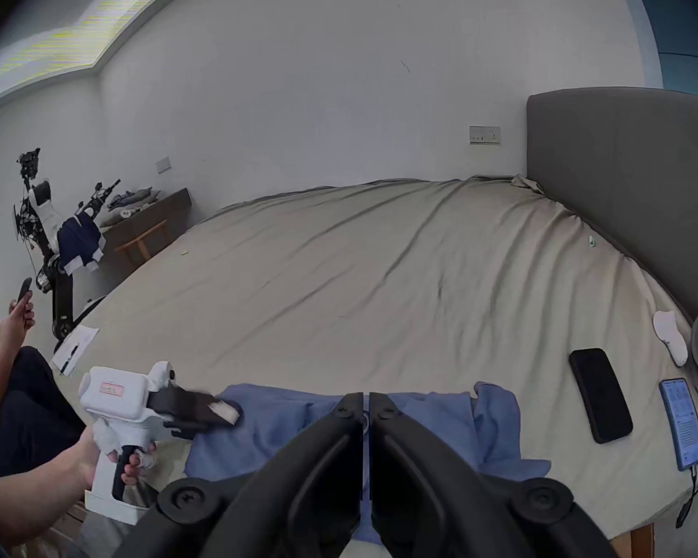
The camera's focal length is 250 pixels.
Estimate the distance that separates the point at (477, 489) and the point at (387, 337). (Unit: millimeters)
It's about 347 mm.
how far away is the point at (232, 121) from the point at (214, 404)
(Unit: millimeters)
Just about 1649 mm.
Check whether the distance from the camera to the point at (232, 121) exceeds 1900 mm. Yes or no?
No.
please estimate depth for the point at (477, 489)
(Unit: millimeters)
It's 41 mm away.
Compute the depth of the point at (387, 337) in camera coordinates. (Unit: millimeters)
The depth is 385 mm.
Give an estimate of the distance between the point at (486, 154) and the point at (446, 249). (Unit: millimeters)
I get 975 mm.
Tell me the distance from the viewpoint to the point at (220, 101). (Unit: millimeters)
I'd estimate 1219 mm.
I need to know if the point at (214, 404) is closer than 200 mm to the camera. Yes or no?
No.
